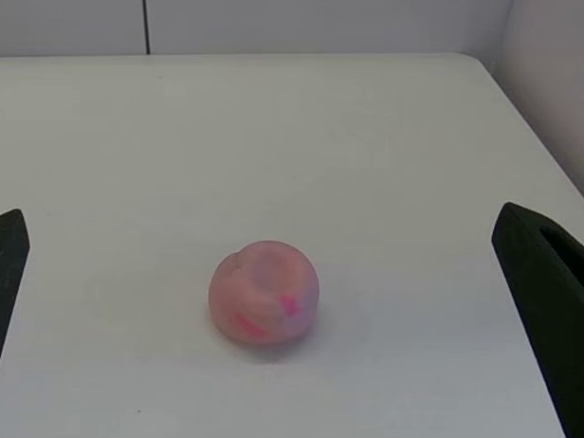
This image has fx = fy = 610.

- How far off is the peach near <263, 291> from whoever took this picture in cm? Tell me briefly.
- Estimated at 33.8 cm.
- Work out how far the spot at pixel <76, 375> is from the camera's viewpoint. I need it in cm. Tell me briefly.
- Maybe 33.9 cm.
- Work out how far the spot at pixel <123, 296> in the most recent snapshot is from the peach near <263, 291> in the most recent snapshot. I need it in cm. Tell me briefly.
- Around 11.0 cm, point to point.
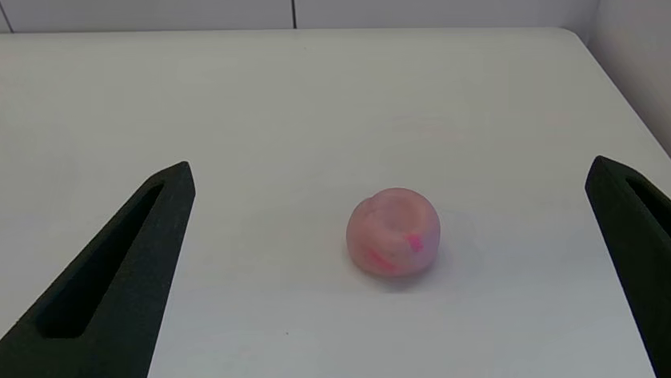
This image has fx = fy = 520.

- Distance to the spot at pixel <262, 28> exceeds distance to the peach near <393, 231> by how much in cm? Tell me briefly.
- Something like 38.5 cm.
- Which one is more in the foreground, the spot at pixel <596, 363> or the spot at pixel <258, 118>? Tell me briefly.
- The closer one is the spot at pixel <596, 363>.
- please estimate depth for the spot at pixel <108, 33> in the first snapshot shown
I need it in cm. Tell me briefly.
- Roughly 69.2 cm.
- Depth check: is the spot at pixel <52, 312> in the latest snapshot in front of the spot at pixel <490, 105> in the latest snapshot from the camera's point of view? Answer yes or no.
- yes
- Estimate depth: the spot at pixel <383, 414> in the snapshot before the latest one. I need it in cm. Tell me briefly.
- It's 33.5 cm away.
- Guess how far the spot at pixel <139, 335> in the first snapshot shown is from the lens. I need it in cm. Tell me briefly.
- 36.8 cm, roughly.
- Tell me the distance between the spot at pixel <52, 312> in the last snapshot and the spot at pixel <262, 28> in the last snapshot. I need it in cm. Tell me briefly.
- That's roughly 68.9 cm.
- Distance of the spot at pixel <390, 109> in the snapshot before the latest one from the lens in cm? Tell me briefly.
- It's roughly 61.3 cm from the lens.
